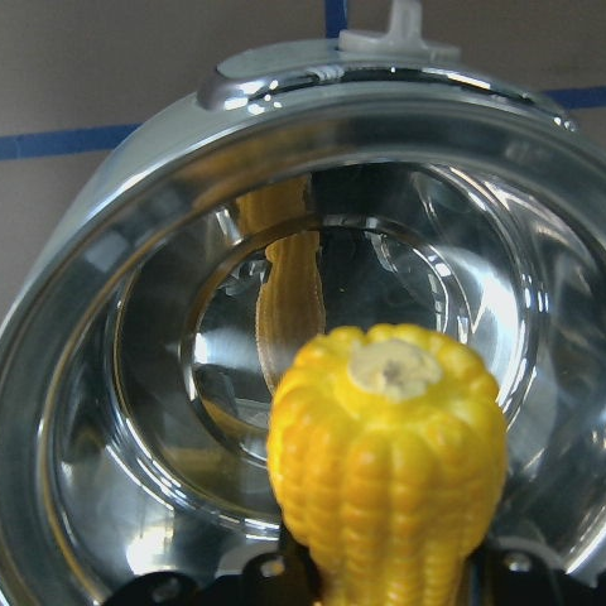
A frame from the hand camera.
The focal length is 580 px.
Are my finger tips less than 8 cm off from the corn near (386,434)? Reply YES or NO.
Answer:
YES.
